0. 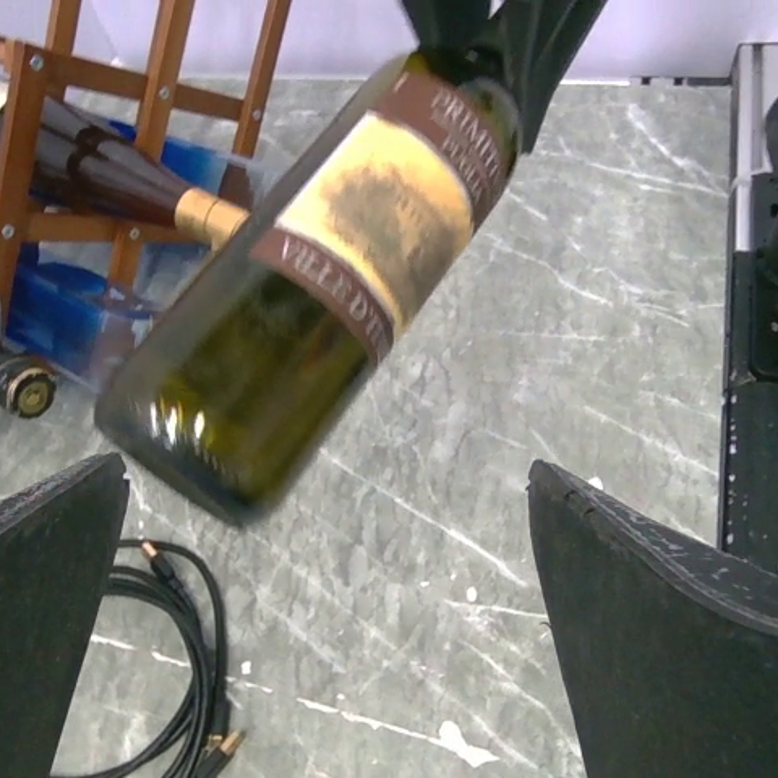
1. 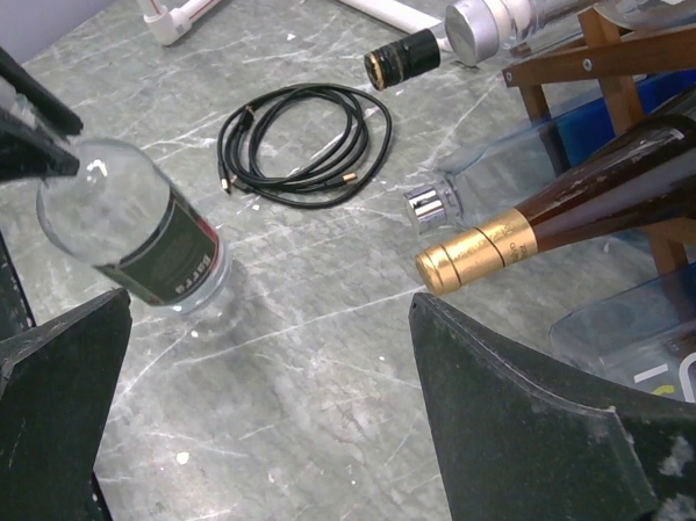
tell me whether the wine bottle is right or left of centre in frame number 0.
Left.

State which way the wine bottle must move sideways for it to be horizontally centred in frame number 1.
Right.

